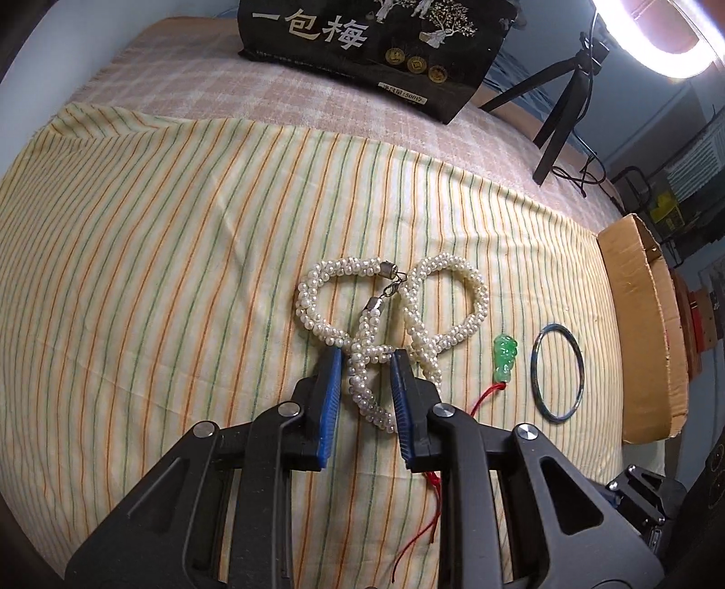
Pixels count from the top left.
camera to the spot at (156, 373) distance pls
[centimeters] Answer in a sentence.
The range from the camera to the spot at (156, 373) is 8.8 centimeters.
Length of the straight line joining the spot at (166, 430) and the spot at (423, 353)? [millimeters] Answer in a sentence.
The Euclidean distance from the spot at (166, 430) to the spot at (423, 353) measures 119 millimeters.
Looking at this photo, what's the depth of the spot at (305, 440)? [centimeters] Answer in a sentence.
The spot at (305, 440) appears at a camera distance of 6.9 centimeters.
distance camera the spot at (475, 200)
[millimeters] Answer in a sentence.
In camera coordinates, the spot at (475, 200) has a depth of 189 millimeters.
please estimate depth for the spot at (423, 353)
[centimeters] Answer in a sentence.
The camera sees the spot at (423, 353) at a depth of 12.3 centimeters.
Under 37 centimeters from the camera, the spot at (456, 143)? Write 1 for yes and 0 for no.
1
